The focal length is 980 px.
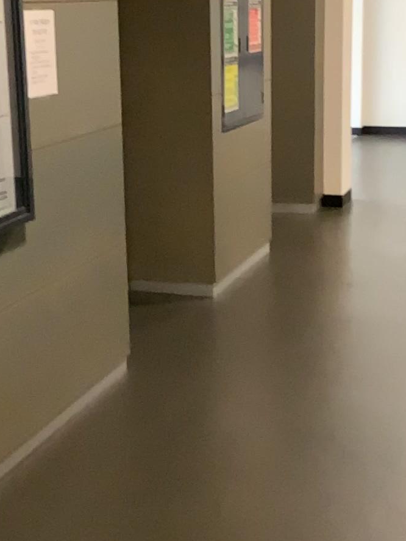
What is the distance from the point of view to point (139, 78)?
4.86 metres

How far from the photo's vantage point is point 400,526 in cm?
306

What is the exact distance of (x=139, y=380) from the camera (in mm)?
4170

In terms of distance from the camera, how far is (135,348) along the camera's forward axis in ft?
14.9

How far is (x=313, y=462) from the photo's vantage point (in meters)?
3.45

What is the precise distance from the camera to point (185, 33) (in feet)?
16.1

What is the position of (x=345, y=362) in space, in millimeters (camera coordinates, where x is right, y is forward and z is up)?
(618, 4324, -394)

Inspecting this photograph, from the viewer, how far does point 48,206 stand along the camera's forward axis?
11.4ft

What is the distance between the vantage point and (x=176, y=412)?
3.86 meters

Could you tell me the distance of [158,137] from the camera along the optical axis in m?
4.94
